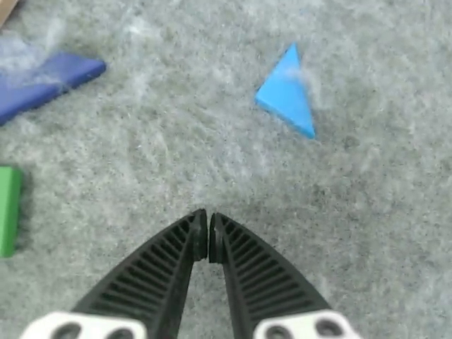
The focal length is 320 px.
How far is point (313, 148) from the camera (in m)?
0.164
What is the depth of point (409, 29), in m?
0.184
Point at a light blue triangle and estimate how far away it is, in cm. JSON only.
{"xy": [288, 95], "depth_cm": 16.0}
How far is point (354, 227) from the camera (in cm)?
16.2
